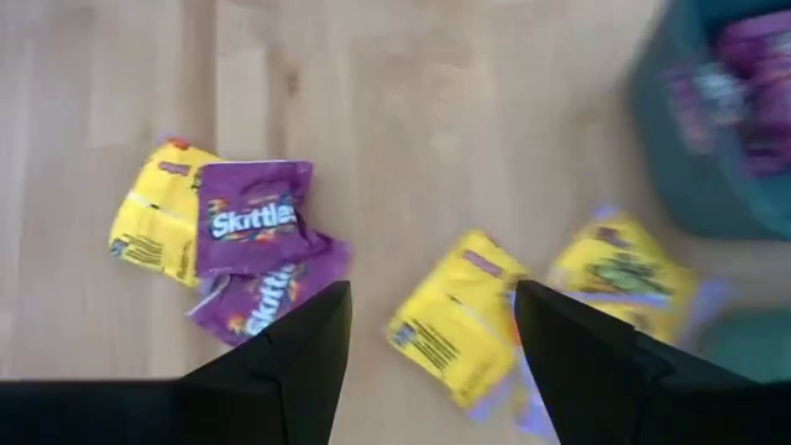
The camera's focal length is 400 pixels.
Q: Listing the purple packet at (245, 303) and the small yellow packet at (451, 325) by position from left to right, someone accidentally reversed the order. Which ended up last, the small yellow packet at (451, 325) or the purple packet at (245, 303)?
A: the purple packet
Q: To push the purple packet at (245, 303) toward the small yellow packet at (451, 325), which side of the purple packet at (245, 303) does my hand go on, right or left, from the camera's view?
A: left
